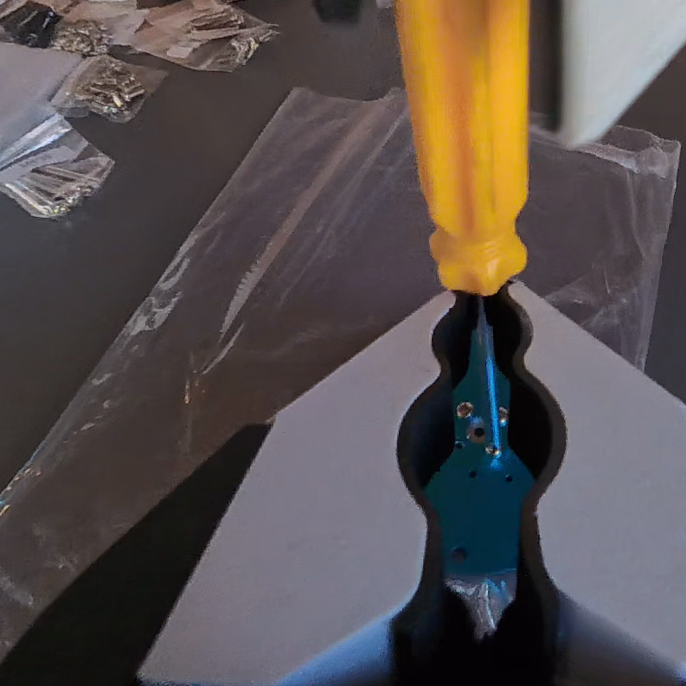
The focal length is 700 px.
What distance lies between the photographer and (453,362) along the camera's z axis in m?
0.12

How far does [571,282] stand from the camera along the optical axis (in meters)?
0.22

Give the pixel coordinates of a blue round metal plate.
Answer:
(479, 479)

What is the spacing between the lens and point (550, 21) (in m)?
0.06

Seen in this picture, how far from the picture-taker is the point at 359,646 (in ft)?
0.22

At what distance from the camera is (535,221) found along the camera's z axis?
0.24 meters

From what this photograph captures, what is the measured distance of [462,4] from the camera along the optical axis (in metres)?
0.08

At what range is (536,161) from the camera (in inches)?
10.22

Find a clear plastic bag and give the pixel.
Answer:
[219, 336]

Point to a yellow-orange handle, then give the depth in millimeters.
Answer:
(462, 66), 87 millimeters
